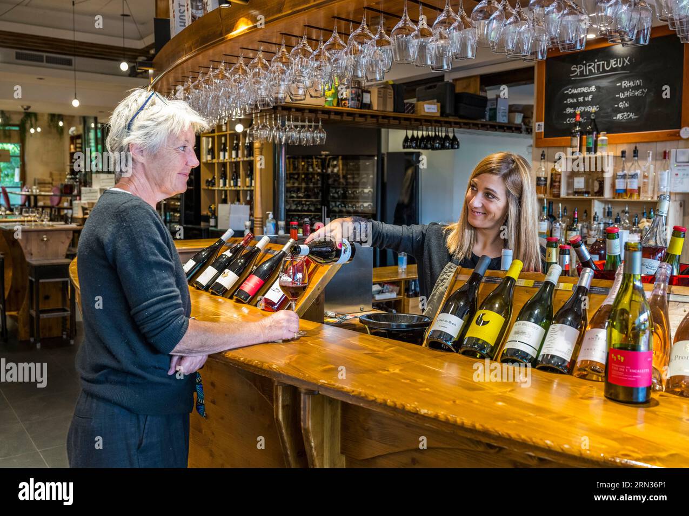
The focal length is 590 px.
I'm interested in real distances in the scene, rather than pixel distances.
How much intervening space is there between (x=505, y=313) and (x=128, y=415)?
1.09 metres

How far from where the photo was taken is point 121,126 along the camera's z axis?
168cm

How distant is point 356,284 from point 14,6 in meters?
9.22

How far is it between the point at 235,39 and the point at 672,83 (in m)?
3.76

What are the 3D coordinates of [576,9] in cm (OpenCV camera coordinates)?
(74, -79, 188)

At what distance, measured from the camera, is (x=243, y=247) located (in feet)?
8.60

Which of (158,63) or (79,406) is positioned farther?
(158,63)

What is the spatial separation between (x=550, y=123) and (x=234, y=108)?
343 cm

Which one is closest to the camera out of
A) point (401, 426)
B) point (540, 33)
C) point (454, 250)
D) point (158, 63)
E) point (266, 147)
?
point (401, 426)

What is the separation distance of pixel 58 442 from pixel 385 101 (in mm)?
4923

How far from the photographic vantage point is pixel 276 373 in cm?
151

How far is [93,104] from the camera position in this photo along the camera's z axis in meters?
13.2

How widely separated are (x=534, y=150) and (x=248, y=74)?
12.4 feet

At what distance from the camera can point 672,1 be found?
1654 mm

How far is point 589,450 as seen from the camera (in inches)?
39.2

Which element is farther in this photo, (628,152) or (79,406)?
(628,152)

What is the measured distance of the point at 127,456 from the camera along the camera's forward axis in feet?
5.28

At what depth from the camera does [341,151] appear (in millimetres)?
7793

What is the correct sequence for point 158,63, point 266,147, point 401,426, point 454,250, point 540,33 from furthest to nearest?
point 266,147, point 158,63, point 454,250, point 540,33, point 401,426

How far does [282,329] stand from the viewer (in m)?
1.80

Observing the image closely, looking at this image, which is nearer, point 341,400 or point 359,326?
point 341,400

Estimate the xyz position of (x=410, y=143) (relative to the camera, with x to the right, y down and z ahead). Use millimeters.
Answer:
(860, -1478, 7620)

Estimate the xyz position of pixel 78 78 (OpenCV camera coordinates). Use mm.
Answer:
(-5424, -3666, 11998)
